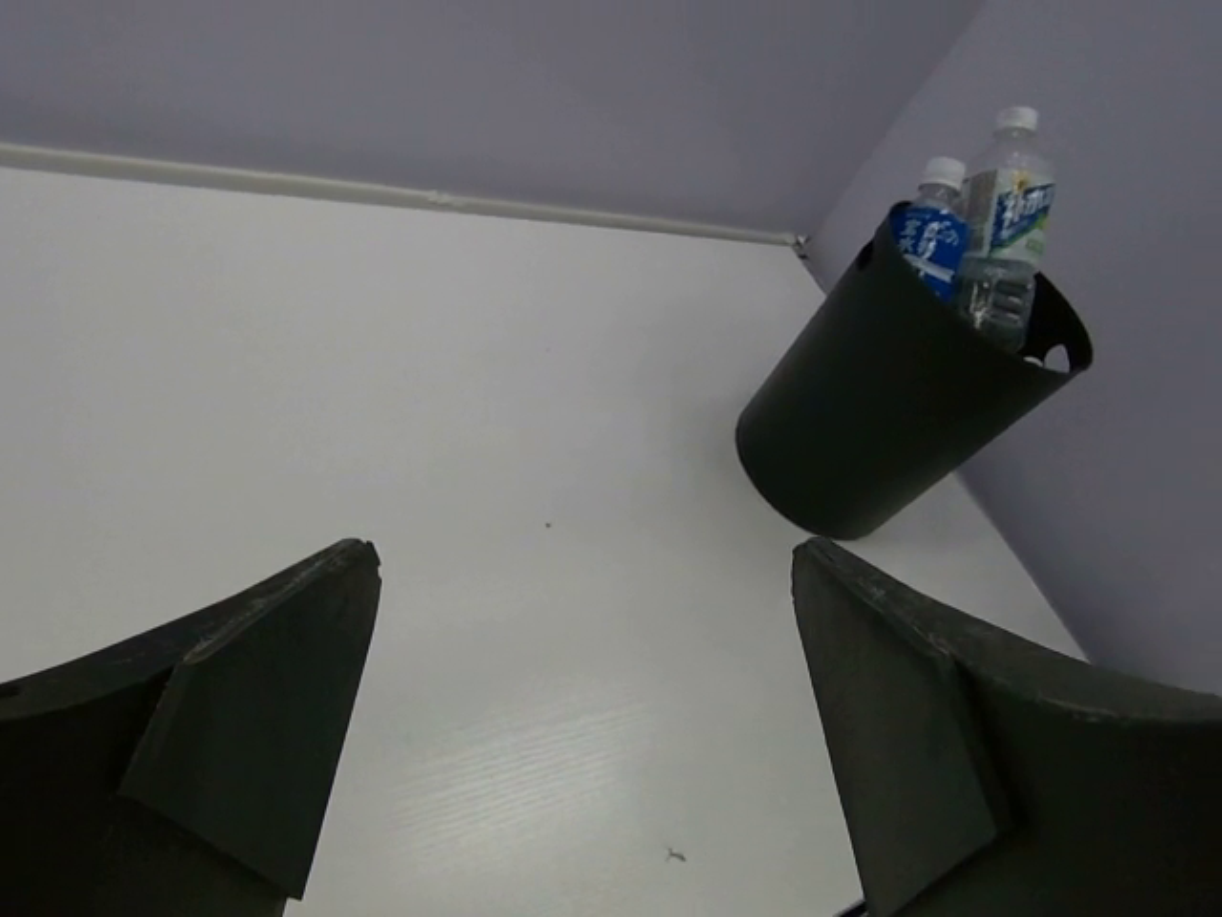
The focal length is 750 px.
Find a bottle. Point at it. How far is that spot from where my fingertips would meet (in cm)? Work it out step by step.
Where the fingertips would meet: at (586, 550), depth: about 14.9 cm
Bottle: at (1012, 186), depth: about 56.3 cm
Forward = object depth - fingertip depth = 56.3 - 14.9 = 41.4 cm
Right of the fingertips: about 30.8 cm
Down from the fingertips: about -23.1 cm
Total distance = sqrt(forward^2 + right^2 + down^2) = sqrt(41.4^2 + 30.8^2 + (-23.1)^2) = 56.5 cm
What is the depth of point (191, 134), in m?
0.637
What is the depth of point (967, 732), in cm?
7.8
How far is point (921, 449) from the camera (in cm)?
60.9
